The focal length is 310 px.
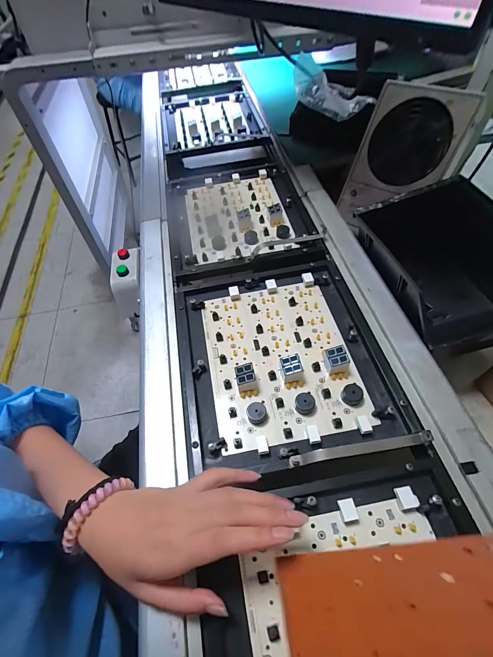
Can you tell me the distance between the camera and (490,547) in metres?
0.17

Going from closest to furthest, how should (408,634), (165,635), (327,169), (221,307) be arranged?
(408,634) < (165,635) < (221,307) < (327,169)

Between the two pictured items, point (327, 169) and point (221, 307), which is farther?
point (327, 169)

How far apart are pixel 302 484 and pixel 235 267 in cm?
31.1

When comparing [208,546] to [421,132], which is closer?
[208,546]

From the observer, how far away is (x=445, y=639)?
0.537 feet

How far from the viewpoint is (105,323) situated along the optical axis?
137.1 cm

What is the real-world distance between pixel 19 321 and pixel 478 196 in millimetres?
1711

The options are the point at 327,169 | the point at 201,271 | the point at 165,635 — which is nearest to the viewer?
the point at 165,635

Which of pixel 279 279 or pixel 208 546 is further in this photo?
pixel 279 279

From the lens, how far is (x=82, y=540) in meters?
0.23

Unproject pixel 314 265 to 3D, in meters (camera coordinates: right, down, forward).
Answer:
(0.097, -0.088, 0.453)

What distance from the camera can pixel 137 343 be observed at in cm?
132.5

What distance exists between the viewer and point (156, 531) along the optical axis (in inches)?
8.53

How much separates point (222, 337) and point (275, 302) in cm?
9.0

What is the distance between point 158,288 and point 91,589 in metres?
0.35

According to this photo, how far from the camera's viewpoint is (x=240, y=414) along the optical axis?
1.083 ft

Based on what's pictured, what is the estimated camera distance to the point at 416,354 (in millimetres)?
352

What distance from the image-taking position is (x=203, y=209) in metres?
0.57

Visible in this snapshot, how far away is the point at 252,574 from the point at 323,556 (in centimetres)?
7.5

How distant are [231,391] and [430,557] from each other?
219mm

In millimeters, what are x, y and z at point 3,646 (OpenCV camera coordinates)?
(-147, 193, 167)

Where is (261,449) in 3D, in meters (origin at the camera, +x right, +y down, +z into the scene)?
(0.015, 0.122, 0.297)
